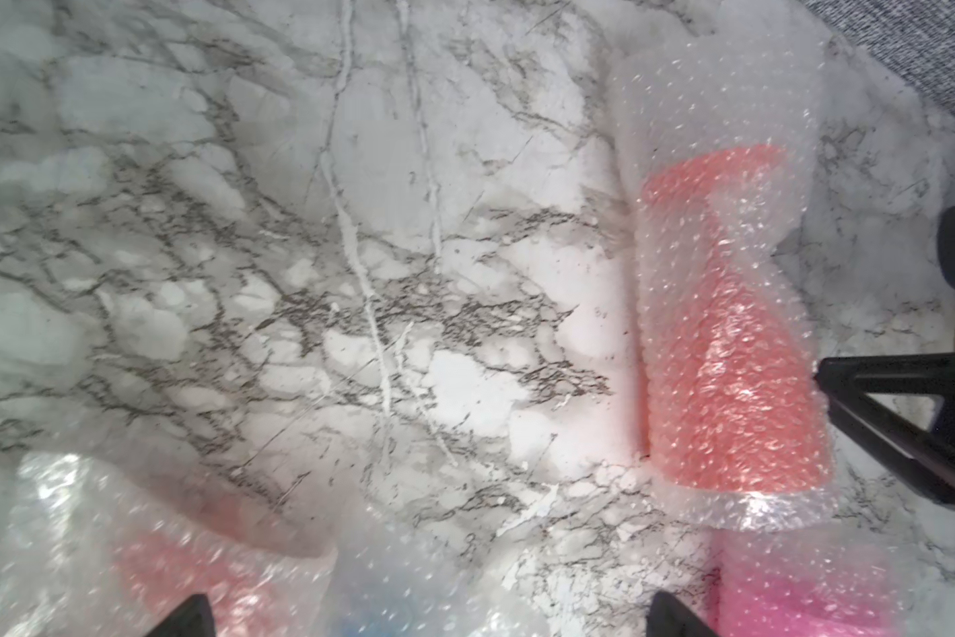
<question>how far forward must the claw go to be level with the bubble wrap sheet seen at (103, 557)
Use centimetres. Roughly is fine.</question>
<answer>4cm.</answer>
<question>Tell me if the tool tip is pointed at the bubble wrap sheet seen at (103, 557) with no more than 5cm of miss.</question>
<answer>Nope.</answer>
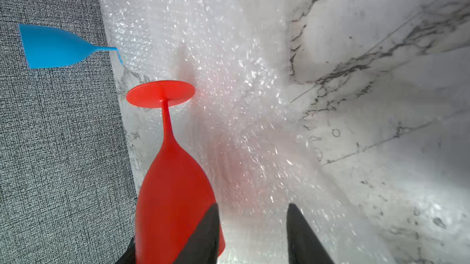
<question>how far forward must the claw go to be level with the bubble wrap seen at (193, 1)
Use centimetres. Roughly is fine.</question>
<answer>18cm.</answer>
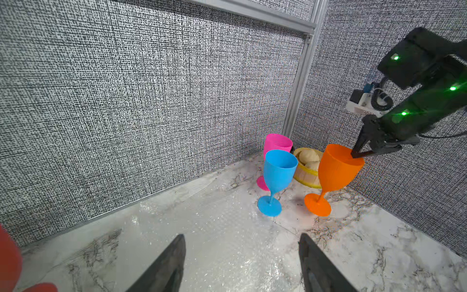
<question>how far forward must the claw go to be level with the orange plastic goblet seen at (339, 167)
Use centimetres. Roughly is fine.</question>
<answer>25cm.</answer>
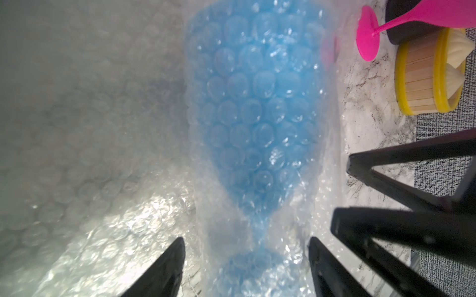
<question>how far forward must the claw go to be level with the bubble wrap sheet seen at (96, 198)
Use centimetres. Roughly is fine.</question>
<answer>2cm.</answer>
